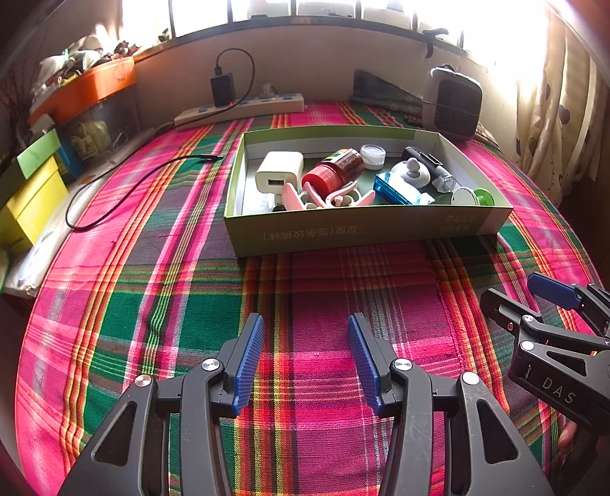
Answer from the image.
Relative to the camera, point (178, 83) sits at a depth of 14.5 in.
In the real scene, point (178, 83) and point (268, 420) are separated by 24.3 in, point to point.
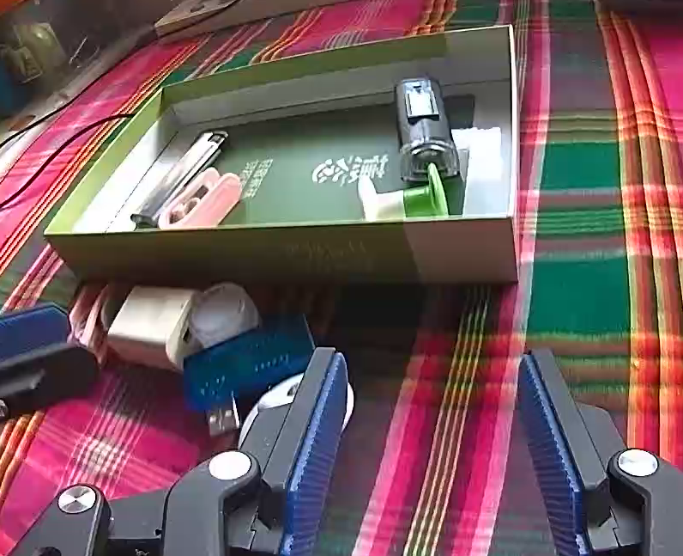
Relative to the camera, point (595, 343) sits at a depth of 6.3 in.
In the real scene, point (619, 461) and point (595, 343) are separated by 3.8 in, point to point.
